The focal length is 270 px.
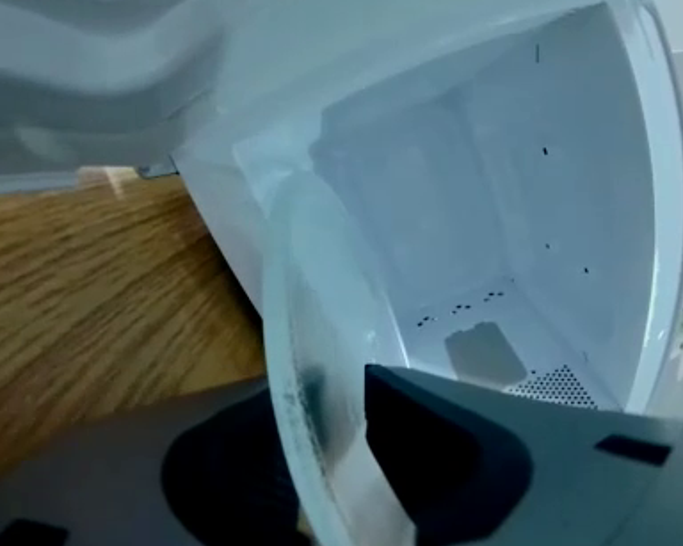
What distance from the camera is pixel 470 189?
31.1 centimetres

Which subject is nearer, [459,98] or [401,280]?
[459,98]

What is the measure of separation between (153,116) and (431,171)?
1.031 feet

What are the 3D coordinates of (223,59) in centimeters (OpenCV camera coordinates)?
(-2.9, -5.1, 5.0)

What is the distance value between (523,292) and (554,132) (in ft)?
0.753

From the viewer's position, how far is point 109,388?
0.067 metres

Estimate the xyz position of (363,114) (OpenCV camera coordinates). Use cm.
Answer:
(2.5, -16.9, 25.6)

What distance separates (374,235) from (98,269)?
0.320 metres

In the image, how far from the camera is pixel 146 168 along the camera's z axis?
3.23 inches

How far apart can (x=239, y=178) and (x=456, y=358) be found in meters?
0.297

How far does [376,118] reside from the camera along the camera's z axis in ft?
0.893

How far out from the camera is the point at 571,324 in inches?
8.84

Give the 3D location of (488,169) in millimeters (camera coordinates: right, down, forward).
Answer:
(179, -121, 285)

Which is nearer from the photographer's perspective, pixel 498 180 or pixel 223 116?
pixel 223 116

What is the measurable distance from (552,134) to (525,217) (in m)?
0.125

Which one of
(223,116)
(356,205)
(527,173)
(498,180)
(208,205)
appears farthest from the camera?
(356,205)

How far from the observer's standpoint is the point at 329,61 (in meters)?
0.067

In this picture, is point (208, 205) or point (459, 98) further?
point (459, 98)

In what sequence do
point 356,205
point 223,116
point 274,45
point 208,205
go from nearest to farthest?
point 274,45
point 223,116
point 208,205
point 356,205

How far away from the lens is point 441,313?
0.373 meters

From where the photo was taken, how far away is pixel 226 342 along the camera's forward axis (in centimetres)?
12.7

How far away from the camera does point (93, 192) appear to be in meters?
0.075

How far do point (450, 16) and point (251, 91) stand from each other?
0.069 metres
